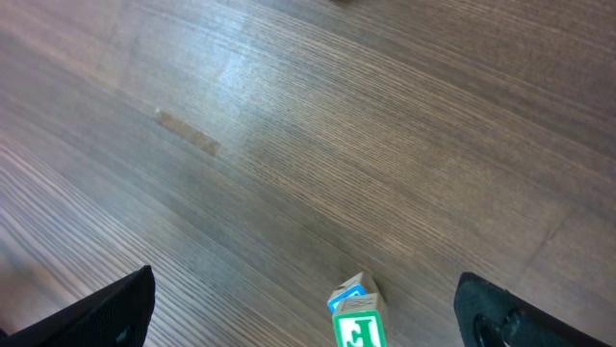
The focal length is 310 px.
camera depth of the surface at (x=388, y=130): 0.274 m.
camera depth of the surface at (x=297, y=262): 0.295 m.
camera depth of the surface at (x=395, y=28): 0.273 m.
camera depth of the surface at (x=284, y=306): 0.298 m.
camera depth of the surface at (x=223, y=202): 0.317 m.
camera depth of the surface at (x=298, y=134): 0.296 m.
